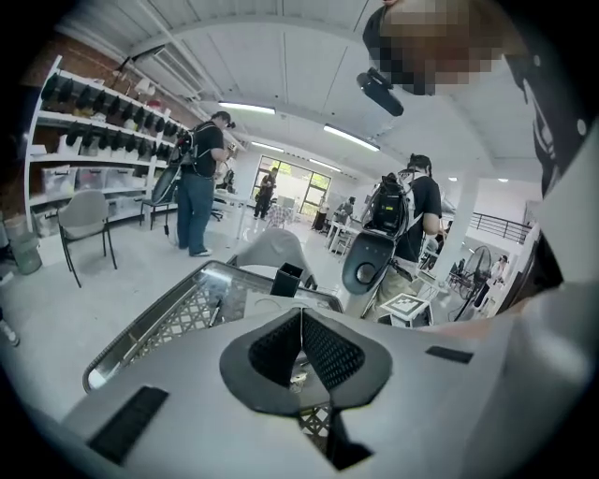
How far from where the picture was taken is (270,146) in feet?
13.97

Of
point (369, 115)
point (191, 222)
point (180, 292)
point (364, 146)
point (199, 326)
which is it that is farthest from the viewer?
point (364, 146)

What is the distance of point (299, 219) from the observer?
5.10 metres

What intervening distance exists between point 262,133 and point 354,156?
9.804 ft

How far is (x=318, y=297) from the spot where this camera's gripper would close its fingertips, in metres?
0.54

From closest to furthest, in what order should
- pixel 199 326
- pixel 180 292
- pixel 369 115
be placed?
pixel 199 326
pixel 180 292
pixel 369 115

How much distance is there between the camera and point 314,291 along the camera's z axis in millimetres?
628

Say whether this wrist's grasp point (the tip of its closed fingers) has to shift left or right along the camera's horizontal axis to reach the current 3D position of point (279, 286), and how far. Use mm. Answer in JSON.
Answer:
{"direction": "left", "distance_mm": 79}

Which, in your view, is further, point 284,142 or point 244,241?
point 284,142

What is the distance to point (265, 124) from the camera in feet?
10.70

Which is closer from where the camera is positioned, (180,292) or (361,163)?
(180,292)

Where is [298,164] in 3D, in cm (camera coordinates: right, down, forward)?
(-5.5, -260.1, 462.1)

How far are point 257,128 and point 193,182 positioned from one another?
3623 millimetres

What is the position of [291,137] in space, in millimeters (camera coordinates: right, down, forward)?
(-248, -3069, 3785)

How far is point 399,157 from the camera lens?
8.627 ft

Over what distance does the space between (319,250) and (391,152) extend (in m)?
2.91

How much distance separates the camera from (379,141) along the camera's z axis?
2.54 m

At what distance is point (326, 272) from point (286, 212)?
1843 millimetres

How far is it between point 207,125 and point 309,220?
13.914 ft

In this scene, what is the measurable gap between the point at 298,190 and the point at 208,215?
12.266ft

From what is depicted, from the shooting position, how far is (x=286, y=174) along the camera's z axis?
185.07 inches

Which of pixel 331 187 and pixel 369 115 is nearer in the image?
pixel 369 115

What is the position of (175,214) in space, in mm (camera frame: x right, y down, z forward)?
(-2793, -526, 2551)

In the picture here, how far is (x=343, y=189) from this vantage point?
15.776ft

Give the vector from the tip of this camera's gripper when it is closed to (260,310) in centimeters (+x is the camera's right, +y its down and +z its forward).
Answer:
(-12.2, 15.8, 26.9)

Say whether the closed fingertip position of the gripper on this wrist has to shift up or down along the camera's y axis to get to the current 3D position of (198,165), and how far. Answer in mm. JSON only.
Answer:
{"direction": "up", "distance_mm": 841}

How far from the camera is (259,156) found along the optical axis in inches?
177.95
